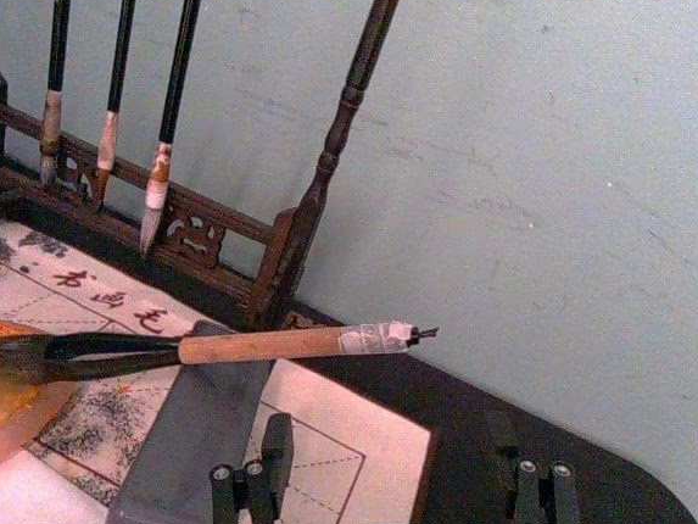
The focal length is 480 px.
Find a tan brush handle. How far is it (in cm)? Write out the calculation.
Position in the image: (364, 339)
Endpoints: (178, 353), (410, 336)
Span in the image = √((410 − 178)² + (353 − 336)²) = 233 px
Physical span ≈ 11.1 cm
Distance = focal length × physical span / span in the image = 480 × 11.1 / 233 = 22.9 cm
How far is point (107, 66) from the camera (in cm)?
43.8
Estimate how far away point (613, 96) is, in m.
0.337
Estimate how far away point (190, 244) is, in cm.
34.2
